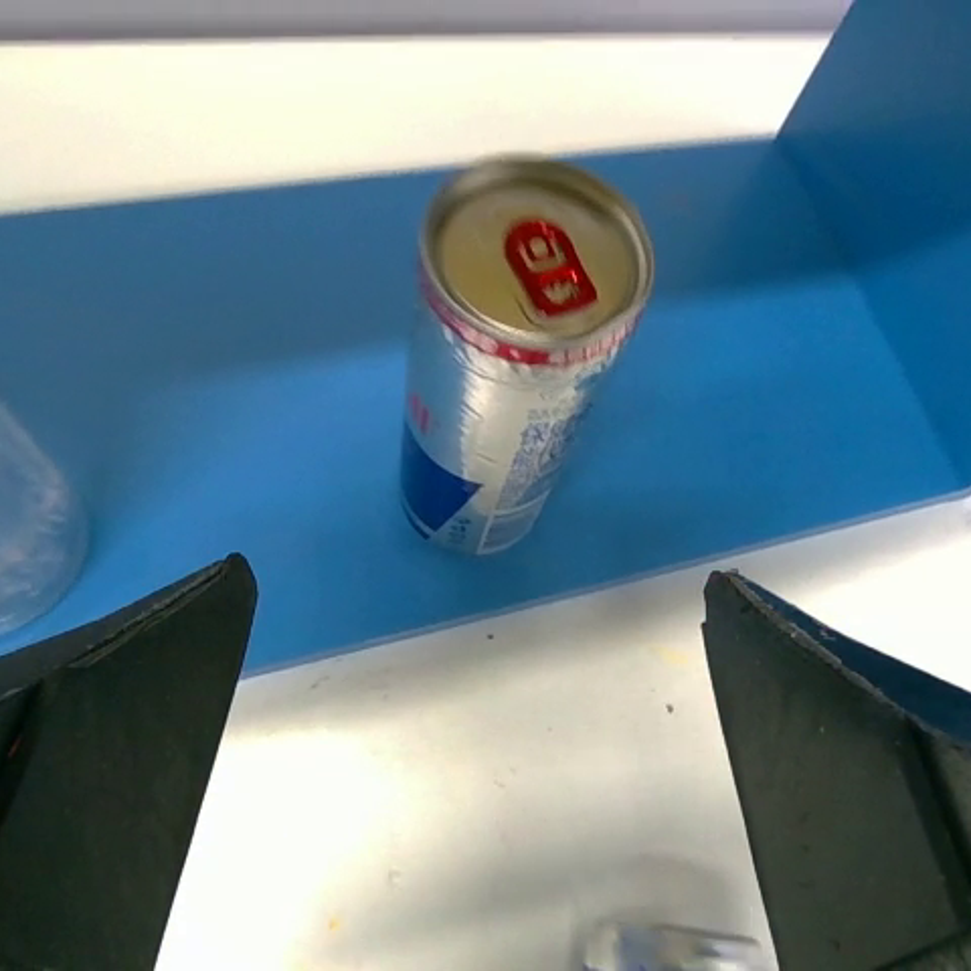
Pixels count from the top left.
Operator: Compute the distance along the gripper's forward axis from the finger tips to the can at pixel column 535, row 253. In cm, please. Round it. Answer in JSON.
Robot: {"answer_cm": 7}
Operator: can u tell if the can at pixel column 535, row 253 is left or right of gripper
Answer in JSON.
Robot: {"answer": "right"}
